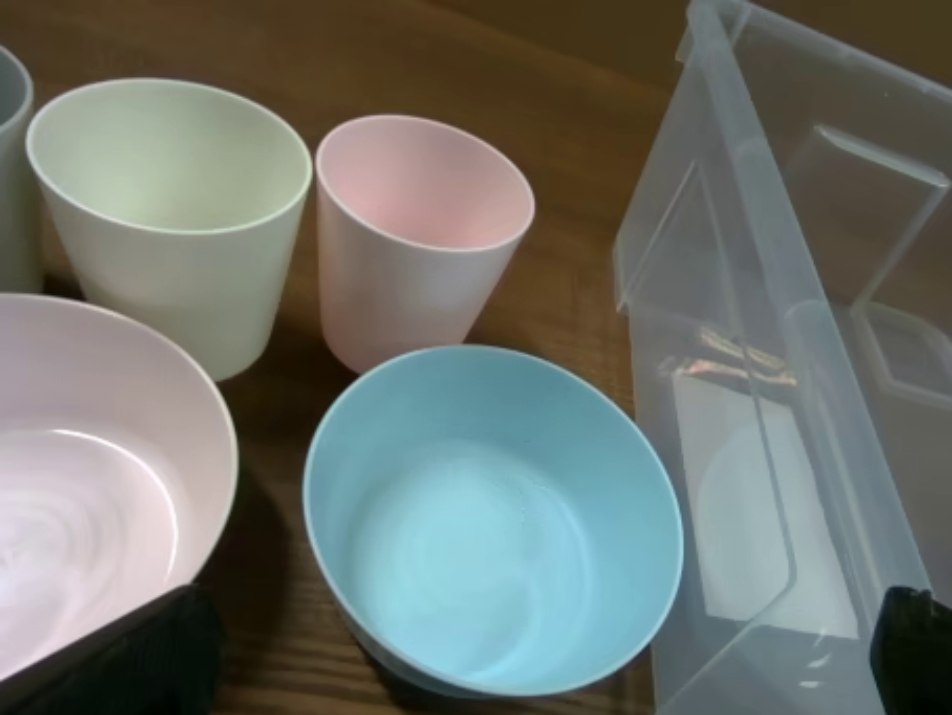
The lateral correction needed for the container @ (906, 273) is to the right.
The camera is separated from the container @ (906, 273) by 42.7 centimetres.
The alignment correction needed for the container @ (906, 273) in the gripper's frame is 22.3 centimetres to the right and 5.6 centimetres down.
